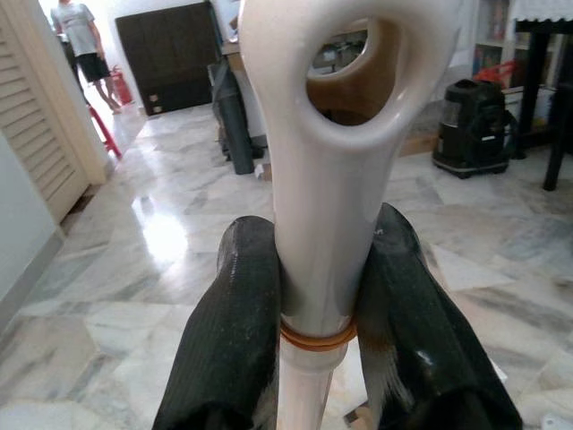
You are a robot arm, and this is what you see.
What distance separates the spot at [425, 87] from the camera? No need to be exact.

Approximately 6 centimeters.

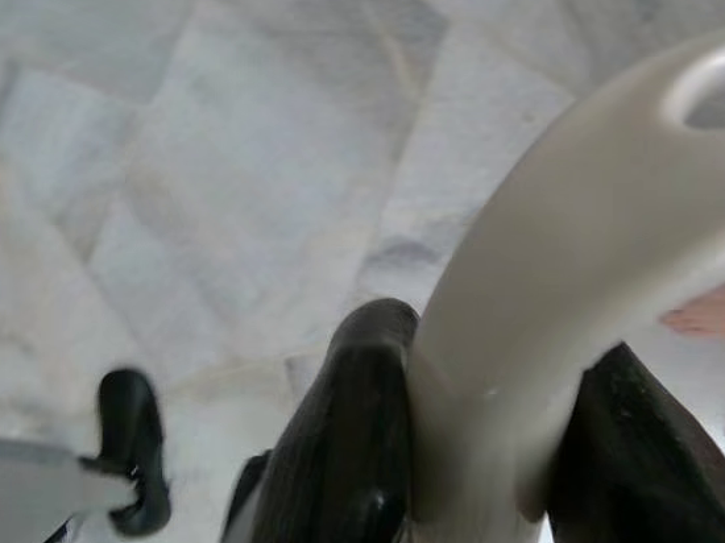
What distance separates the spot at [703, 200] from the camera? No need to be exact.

Approximately 9 centimeters.

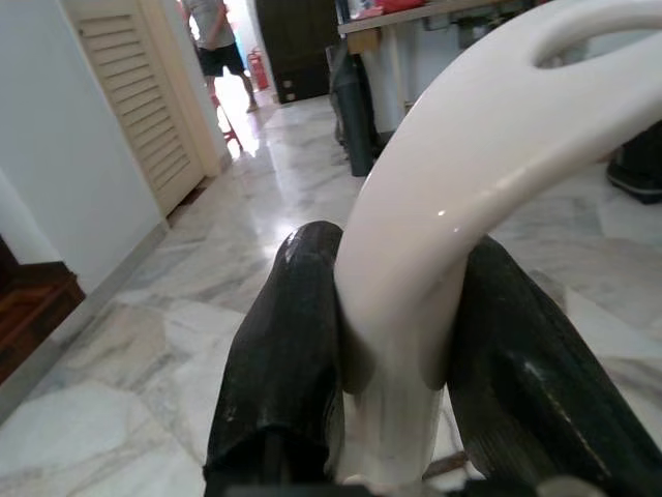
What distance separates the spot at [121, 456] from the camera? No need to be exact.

Approximately 102 centimeters.

